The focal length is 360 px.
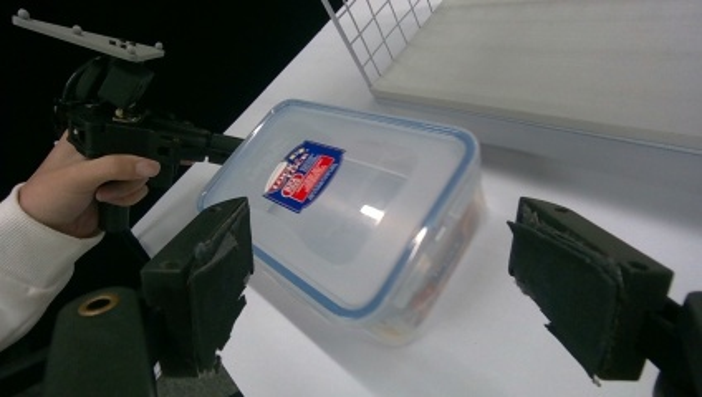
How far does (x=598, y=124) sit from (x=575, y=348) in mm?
203

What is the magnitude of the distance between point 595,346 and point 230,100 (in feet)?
2.05

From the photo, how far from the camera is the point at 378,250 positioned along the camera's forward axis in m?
0.18

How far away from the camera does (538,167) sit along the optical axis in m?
0.24

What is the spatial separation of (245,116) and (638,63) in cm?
40.6

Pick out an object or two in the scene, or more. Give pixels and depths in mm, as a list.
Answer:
- container [356, 205]: 202 mm
- basket [530, 57]: 283 mm

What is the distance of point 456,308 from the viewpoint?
21.5 centimetres

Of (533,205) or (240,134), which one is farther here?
(240,134)

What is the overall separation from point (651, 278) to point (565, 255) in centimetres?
1.5

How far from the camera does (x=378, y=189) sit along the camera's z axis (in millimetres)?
202

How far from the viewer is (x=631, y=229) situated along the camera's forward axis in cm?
19.6

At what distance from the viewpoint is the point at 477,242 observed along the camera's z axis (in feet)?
0.76

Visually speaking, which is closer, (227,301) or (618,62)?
(227,301)

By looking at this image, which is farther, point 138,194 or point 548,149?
point 138,194

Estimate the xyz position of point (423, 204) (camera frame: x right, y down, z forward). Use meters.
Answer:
(0.037, 0.003, 0.182)

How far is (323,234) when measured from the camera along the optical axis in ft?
0.66

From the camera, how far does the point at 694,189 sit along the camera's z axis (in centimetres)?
19.3

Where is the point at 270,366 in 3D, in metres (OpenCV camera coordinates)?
(-0.055, 0.116, 0.248)
